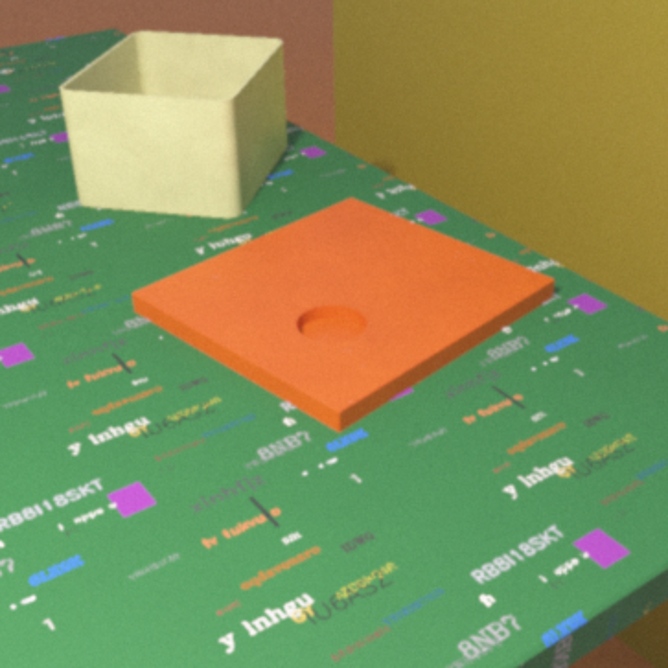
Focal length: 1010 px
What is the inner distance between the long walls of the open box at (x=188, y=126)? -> 14 centimetres
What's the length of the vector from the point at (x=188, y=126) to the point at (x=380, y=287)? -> 22 centimetres
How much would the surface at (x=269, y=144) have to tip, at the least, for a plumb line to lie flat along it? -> 0 degrees
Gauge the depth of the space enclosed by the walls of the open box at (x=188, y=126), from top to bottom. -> 10 centimetres
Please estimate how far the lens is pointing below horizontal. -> 32 degrees
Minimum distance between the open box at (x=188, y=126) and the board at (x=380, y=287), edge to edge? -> 7 centimetres
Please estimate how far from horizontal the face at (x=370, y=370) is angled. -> 0 degrees
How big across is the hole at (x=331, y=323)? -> 5 centimetres
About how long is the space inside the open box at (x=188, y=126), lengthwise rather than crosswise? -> 17 centimetres
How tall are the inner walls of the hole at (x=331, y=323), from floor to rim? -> 1 centimetre
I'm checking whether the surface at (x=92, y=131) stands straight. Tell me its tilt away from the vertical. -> 0 degrees
